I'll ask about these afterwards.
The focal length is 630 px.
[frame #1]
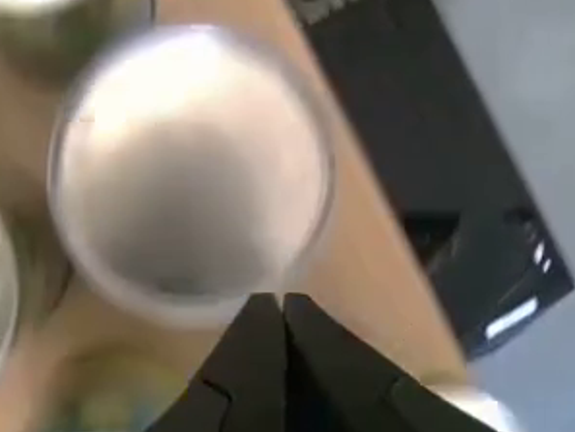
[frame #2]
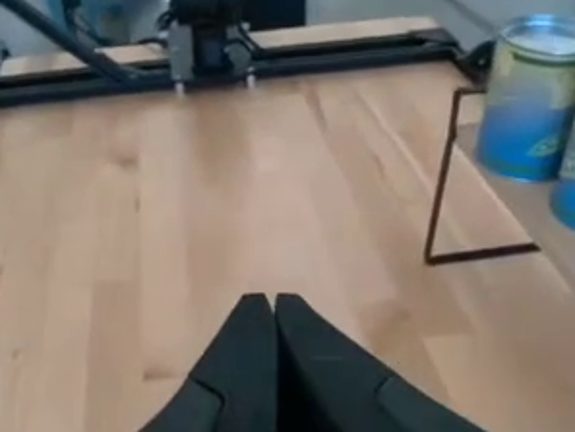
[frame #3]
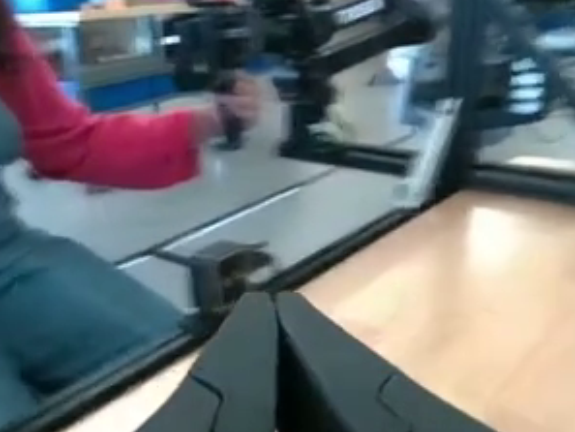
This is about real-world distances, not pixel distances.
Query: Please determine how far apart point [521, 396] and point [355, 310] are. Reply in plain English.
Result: Straight line: 0.147 m.
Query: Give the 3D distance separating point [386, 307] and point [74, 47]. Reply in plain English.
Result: Around 3.025 m.
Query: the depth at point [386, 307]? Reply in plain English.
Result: The camera is 0.522 m from point [386, 307].
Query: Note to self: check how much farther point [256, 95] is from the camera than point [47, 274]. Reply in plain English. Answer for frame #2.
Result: My estimate is 0.311 m.
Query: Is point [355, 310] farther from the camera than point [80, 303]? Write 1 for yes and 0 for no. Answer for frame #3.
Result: 0
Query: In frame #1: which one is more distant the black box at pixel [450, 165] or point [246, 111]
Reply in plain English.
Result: The black box at pixel [450, 165] is deeper.
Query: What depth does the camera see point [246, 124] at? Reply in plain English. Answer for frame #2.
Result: It's about 0.848 m away.
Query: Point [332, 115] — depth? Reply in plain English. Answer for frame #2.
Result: The camera is 0.871 m from point [332, 115].
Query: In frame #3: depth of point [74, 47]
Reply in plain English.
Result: 3.146 m, roughly.
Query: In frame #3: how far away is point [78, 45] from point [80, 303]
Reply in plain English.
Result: I get 2.823 m.
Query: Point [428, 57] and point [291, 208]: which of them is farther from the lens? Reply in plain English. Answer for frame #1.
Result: Point [428, 57], by depth.
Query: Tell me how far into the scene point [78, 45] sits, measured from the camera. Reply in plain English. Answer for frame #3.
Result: Its depth is about 3.151 m.
